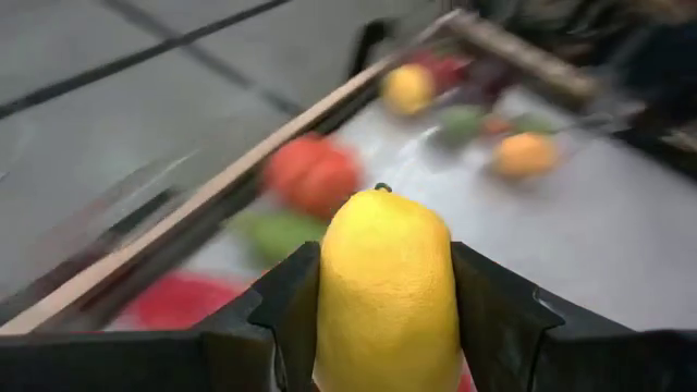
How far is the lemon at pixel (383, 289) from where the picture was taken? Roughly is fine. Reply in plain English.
The distance between the lens and the lemon at pixel (383, 289) is 0.08 metres.
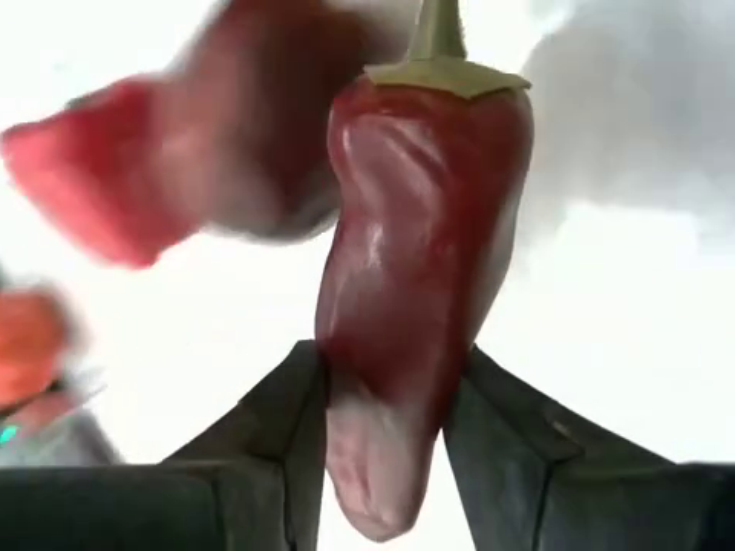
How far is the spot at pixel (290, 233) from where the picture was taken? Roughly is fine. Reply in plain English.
The distance between the lens and the spot at pixel (290, 233) is 0.14 metres.
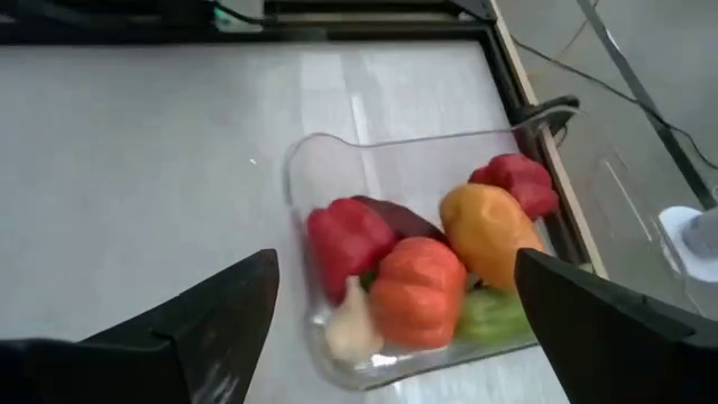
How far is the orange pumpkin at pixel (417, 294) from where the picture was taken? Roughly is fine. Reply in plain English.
The distance between the lens and the orange pumpkin at pixel (417, 294) is 0.23 metres.
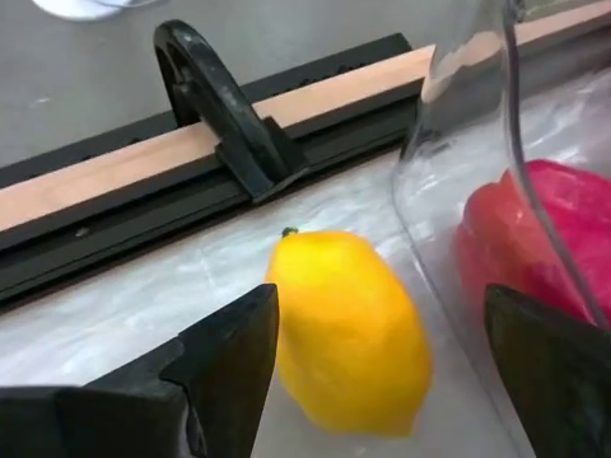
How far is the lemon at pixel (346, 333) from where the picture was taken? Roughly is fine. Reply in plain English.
The distance between the lens and the lemon at pixel (346, 333) is 0.11 metres.
